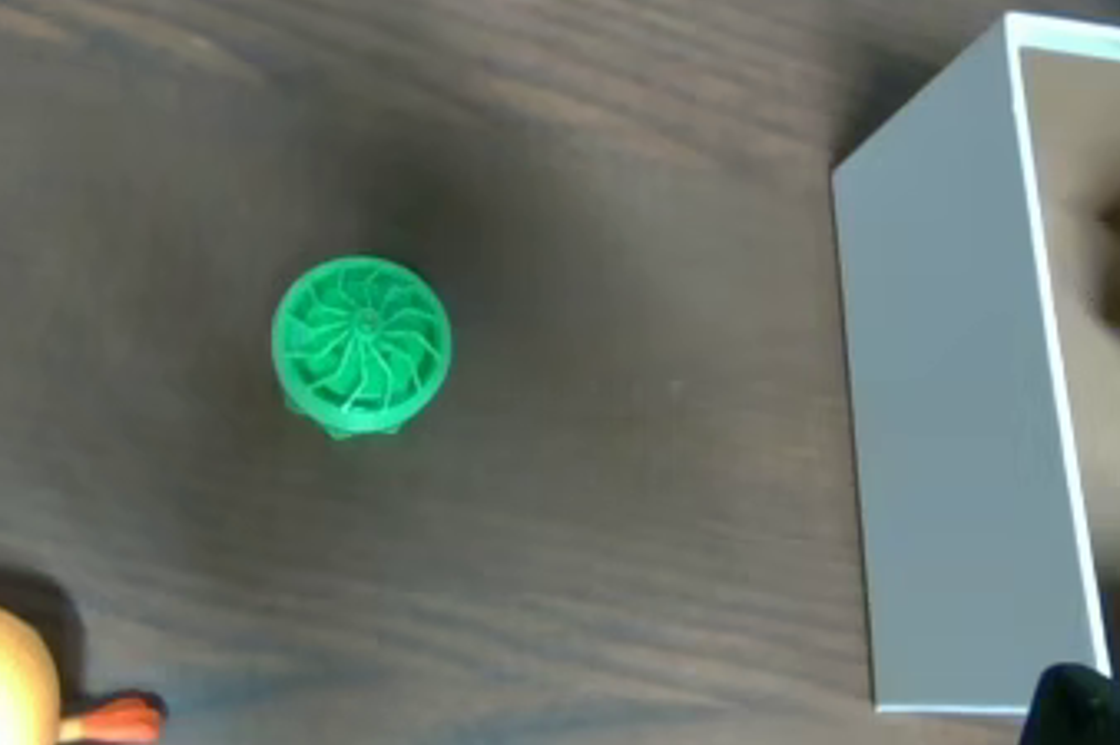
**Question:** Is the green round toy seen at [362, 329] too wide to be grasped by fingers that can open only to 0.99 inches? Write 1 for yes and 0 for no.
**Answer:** 1

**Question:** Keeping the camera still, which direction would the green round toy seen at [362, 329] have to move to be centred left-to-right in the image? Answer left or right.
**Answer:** Right

